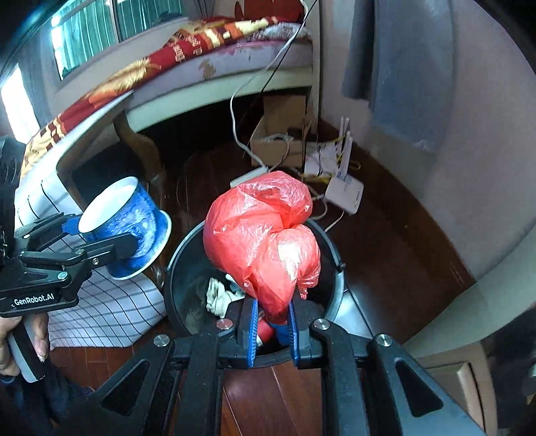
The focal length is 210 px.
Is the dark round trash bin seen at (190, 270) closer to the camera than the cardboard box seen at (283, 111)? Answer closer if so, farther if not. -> Closer.
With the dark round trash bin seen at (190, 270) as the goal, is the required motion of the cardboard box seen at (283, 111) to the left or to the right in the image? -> Left.
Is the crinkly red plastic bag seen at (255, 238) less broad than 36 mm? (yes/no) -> No.
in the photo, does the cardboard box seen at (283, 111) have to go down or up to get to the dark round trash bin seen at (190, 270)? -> Down.
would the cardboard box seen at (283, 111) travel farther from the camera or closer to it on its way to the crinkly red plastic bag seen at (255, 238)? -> Closer.
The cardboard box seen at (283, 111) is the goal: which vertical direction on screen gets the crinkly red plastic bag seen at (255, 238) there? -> Up.
